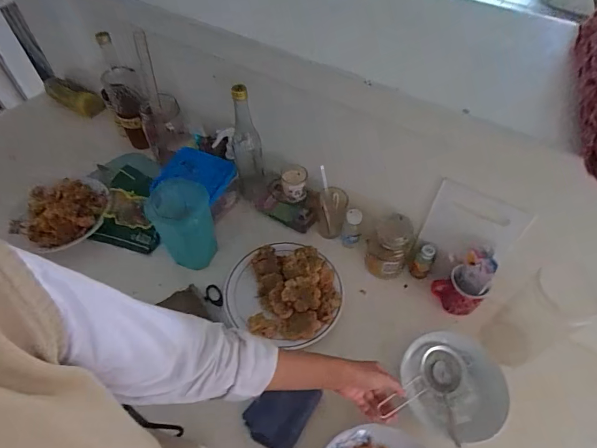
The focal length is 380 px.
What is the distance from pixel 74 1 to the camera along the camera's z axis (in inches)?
29.83

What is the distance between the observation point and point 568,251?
1.793 feet

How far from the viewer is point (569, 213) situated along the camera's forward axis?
1.730 ft

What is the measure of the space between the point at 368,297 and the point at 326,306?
105mm

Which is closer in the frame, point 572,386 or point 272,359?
point 272,359

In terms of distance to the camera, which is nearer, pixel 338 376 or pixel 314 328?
pixel 338 376

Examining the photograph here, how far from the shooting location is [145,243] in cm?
80.0

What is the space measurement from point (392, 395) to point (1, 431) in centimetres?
49.4

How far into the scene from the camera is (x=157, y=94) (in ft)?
2.78

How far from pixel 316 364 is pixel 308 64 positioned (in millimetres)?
433

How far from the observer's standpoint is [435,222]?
2.213 ft

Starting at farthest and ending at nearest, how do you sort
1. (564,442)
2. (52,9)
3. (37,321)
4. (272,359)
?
(52,9) > (564,442) > (272,359) > (37,321)

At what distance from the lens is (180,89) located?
81.0cm

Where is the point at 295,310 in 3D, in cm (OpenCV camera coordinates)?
(-0.5, 15.5, 68.2)

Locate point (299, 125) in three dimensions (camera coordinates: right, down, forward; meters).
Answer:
(0.002, -0.183, 0.700)

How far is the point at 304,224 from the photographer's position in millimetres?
788

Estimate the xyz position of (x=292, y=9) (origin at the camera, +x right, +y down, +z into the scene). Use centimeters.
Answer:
(-1.5, -55.9, 98.8)

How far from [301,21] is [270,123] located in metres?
0.48

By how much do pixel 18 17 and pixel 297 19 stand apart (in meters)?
1.24

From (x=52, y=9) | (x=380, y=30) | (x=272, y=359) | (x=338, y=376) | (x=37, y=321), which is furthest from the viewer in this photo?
(x=380, y=30)

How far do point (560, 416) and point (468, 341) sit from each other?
0.591ft

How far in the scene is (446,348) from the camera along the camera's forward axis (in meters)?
0.64

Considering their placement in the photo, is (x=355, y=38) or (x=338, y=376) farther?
(x=355, y=38)
